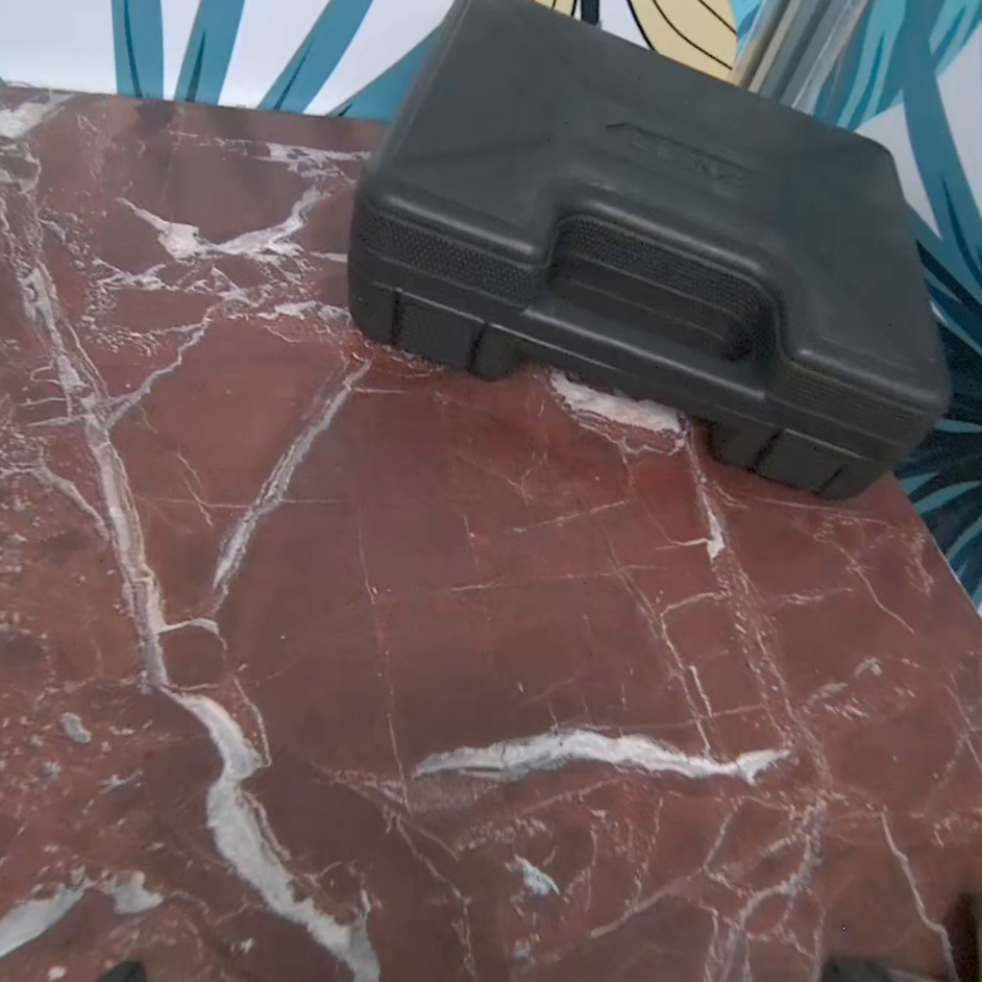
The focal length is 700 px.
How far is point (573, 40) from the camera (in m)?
0.325
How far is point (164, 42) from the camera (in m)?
0.350
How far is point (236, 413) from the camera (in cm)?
25.9
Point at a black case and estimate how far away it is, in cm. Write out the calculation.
Pixel: (608, 220)
Opposite edges: (383, 140), (945, 373)
Size in the image = √((945 − 383)² + (373 − 140)²) = 608 px
Physical size ≈ 22.5 cm
Depth = focal length × physical size ÷ size in the image = 700 × 22.5 ÷ 608 = 25.9 cm
